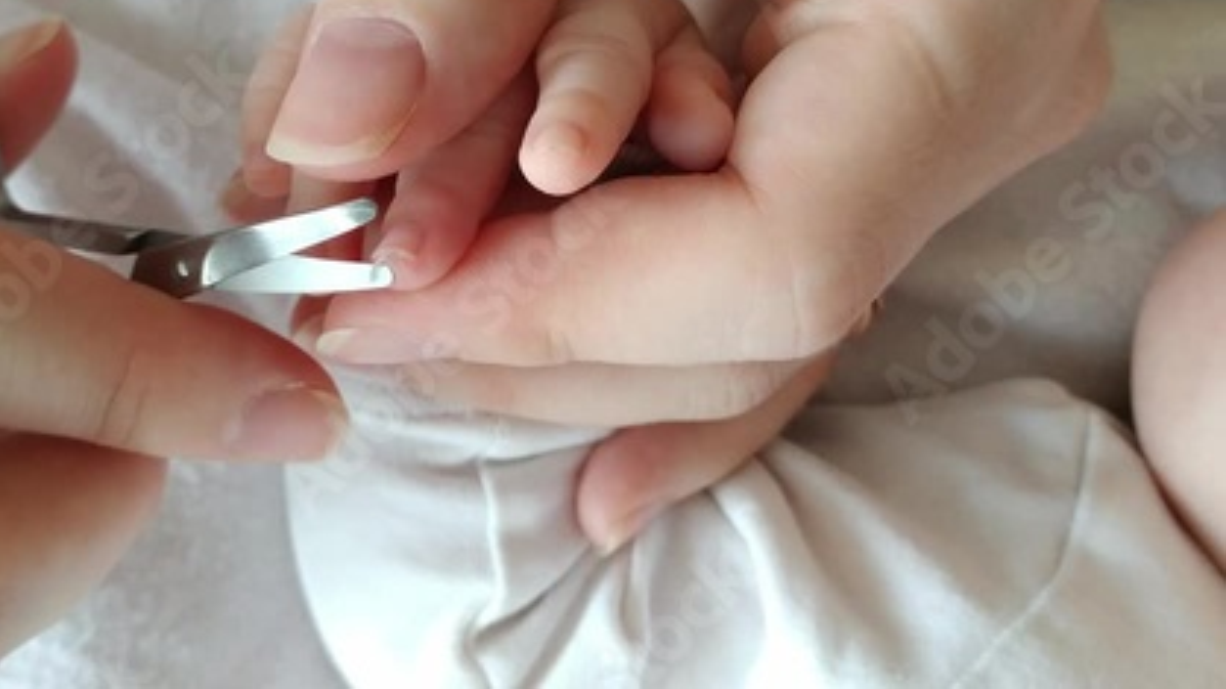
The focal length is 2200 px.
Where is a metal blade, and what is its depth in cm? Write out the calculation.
Pixel: (309, 277)
Edges: (218, 282), (391, 274)
Apparent size = √((391 - 218)² + (282 - 274)²) = 173 px
True size ≈ 1.8 cm
Distance = focal length × true size / apparent size = 2200 × 1.8 / 173 = 22.9 cm
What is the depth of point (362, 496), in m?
0.289
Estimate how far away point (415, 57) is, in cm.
22.4
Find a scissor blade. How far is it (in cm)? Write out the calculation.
Pixel: (241, 247)
Edges: (133, 279), (373, 209)
Apparent size = √((373 - 133)² + (279 - 209)²) = 250 px
True size ≈ 2.6 cm
Distance = focal length × true size / apparent size = 2200 × 2.6 / 250 = 22.9 cm
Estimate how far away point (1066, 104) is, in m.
0.279
